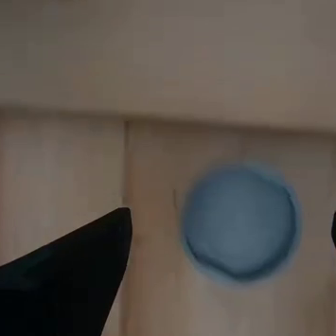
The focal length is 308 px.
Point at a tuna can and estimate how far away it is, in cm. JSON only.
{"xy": [240, 222], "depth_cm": 17.0}
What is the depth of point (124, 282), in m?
0.187
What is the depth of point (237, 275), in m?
0.168
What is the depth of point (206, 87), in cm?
14.9
